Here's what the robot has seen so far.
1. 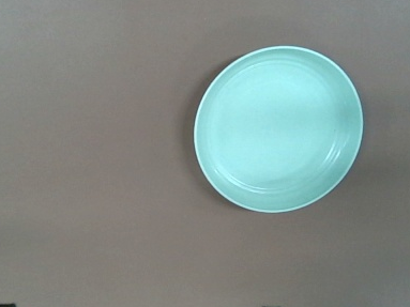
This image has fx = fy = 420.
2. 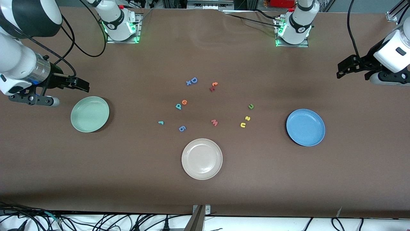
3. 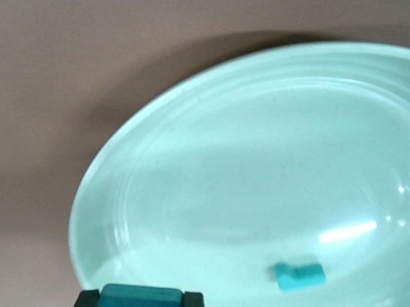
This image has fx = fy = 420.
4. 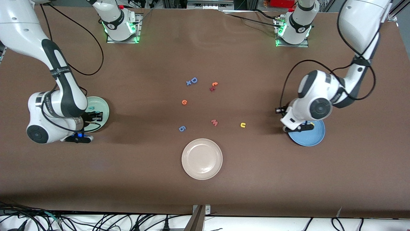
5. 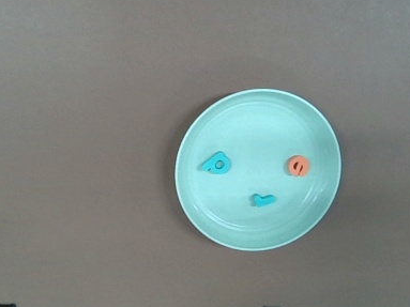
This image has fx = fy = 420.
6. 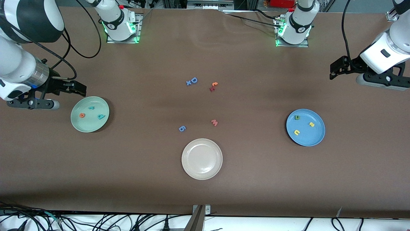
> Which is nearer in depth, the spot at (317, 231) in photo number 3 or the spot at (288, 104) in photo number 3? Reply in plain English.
The nearer one is the spot at (288, 104) in photo number 3.
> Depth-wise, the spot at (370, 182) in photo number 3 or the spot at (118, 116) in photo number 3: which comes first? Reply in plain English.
It's the spot at (118, 116) in photo number 3.
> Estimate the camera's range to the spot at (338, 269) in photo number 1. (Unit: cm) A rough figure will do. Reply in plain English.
Its depth is about 58 centimetres.
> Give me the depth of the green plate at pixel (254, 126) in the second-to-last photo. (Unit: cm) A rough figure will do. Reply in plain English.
Looks like 51 centimetres.
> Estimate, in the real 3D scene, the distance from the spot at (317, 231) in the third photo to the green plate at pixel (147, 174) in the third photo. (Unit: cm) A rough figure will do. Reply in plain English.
That's roughly 9 centimetres.
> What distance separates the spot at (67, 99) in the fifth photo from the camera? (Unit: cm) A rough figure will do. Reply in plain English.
Depth: 48 centimetres.
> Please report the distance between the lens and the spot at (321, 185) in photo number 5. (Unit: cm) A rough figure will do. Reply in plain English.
52 centimetres.
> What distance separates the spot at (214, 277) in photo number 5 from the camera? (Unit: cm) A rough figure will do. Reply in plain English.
I'd estimate 55 centimetres.
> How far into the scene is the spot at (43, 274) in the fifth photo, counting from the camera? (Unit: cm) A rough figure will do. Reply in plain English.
About 52 centimetres from the camera.
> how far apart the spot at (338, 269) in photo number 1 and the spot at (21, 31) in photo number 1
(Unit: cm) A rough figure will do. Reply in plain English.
Roughly 51 centimetres.
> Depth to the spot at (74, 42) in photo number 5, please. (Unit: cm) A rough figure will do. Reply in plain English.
It's roughly 46 centimetres from the lens.
